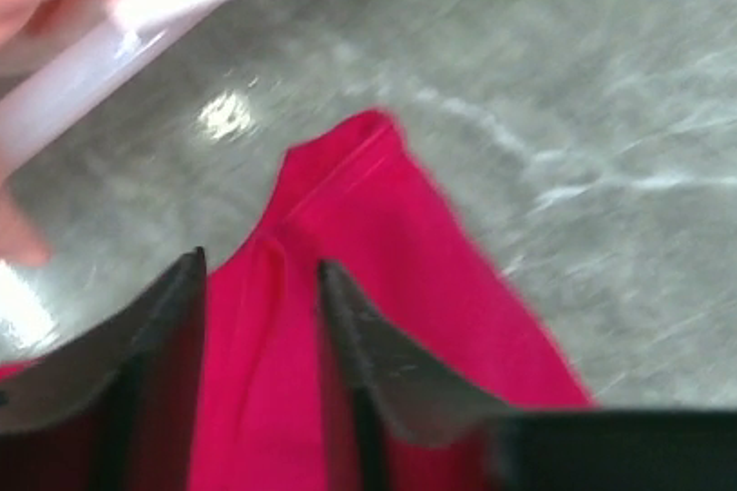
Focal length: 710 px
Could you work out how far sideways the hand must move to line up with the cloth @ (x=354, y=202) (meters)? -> Estimate: 0.029 meters to the right.
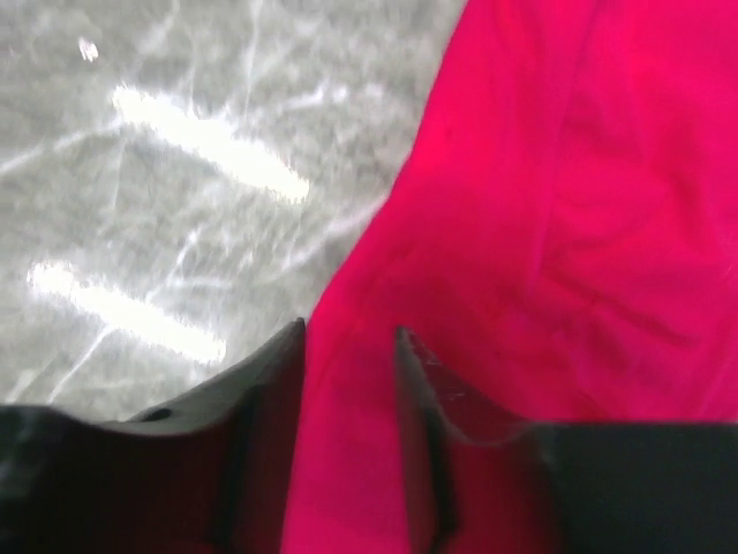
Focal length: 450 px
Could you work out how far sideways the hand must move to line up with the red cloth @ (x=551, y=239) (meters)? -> Estimate: 0.087 meters to the right.
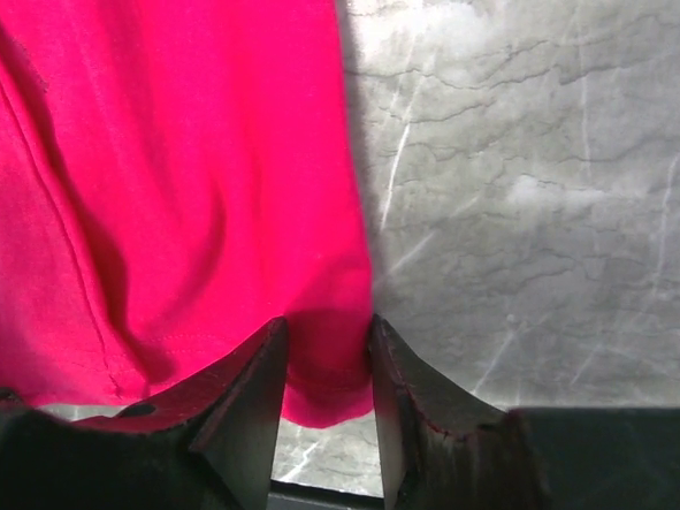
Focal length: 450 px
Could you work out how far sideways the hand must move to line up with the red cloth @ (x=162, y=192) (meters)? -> Estimate: 0.048 meters to the left.
